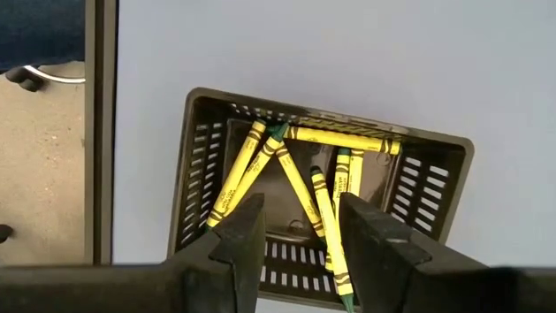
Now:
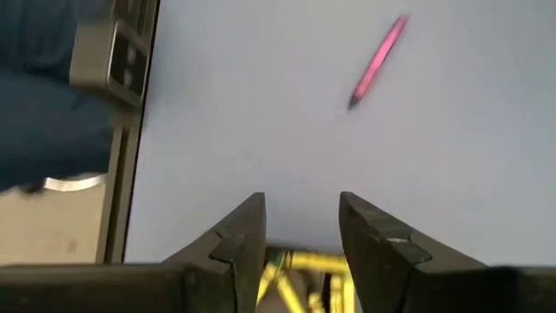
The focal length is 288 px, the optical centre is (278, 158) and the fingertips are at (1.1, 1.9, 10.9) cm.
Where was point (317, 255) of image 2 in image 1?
[324, 130]
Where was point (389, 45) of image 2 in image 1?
out of view
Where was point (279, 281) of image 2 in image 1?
[281, 156]
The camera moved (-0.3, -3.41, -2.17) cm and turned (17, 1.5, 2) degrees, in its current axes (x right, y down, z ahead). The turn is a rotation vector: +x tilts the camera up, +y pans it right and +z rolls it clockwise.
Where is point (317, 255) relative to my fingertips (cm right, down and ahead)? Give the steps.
Match in image 1: (324, 130)
Lens distortion: small
Without the rotation = (324, 130) rotated by (-17, -1.5, -2) degrees = (317, 215)
Disparity in y = 215 - 255 = -40 px
Pixels from centre = 215 - 158 = 57 px
Depth = (focal length × move down - pixels from centre × move ahead) / disparity = (288 × (-3.41) - 57 × (-2.17)) / (-40) = (-982.08 - (-123.69)) / (-40) = -858.39 / (-40) = 21.5 cm
Right of the camera = (x - centre x) × depth / focal length = (317 - 278) × 21.5 / 288 = 2.9 cm
Down from the camera = (y - centre y) × depth / focal length = (255 - 158) × 21.5 / 288 = 7.2 cm
Offset = (right, down, depth) - fingertips = (2.9, 7.2, 21.5) - (1.1, 1.9, 10.9) = (1.8, 5.3, 10.6) cm
Is that point where the fingertips would close? no
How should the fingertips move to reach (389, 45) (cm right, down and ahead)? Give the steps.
Match in image 1: out of view, so can't triangulate
Depth ≈ 23.6 cm
Right of the camera = (x - centre x) × depth / focal length = (389 - 278) × 23.6 / 288 = 9.1 cm
Down from the camera = (y - centre y) × depth / focal length = (45 - 158) × 23.6 / 288 = -9.3 cm
Offset = (right, down, depth) - fingertips = (9.1, -9.3, 23.6) - (1.1, 1.9, 10.9) = (8.0, -11.2, 12.7) cm
Is that point where the fingertips would close? no
